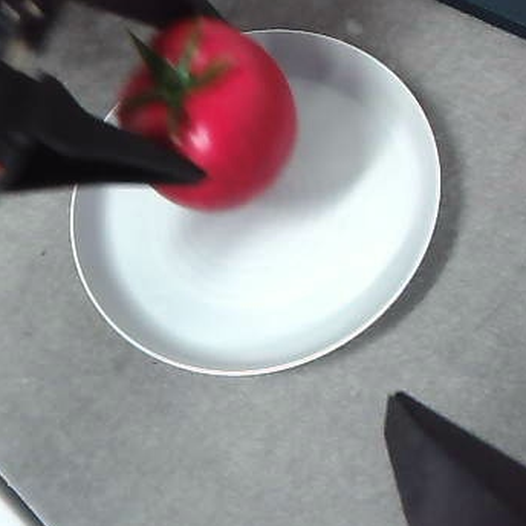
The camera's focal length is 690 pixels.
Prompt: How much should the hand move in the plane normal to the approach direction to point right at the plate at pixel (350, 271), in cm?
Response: The in-plane displacement from the gripper axis to the plate at pixel (350, 271) amounts to 8.1 centimetres to the right and 5.4 centimetres down.

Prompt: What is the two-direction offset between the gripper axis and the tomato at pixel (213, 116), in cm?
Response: You'd move 1.3 centimetres to the right and 2.3 centimetres up.

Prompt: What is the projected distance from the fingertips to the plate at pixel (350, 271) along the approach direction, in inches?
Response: Still 7.7 inches.

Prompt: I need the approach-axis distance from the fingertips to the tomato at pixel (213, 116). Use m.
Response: Around 0.174 metres to go.

